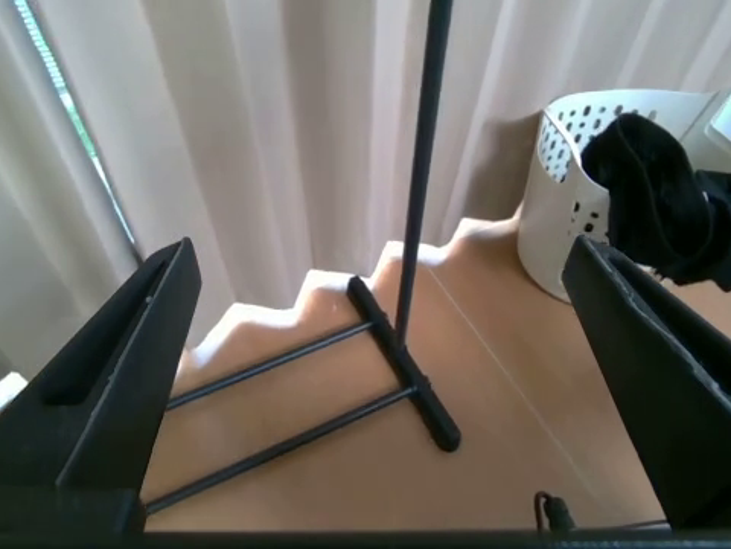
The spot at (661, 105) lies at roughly 1.061 metres from the camera.
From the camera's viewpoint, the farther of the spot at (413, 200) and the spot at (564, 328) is the spot at (564, 328).
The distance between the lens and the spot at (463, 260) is 1.179 metres.
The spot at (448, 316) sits 1.068 metres from the camera.
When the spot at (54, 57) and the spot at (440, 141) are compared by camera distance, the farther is the spot at (440, 141).
